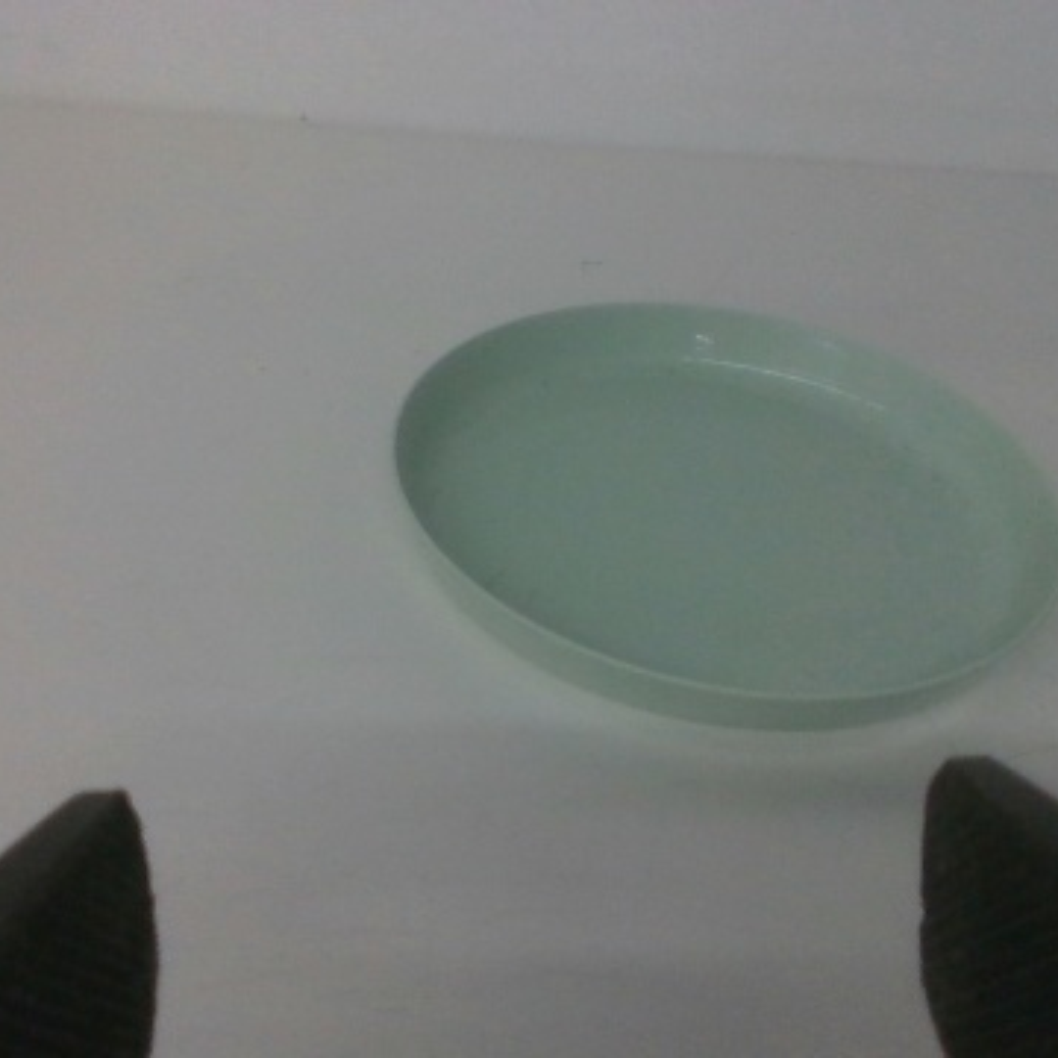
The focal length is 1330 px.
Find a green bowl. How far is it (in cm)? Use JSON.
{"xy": [724, 506], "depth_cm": 38.2}
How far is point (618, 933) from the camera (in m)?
0.266
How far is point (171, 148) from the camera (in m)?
0.568
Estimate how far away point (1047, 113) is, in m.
0.603
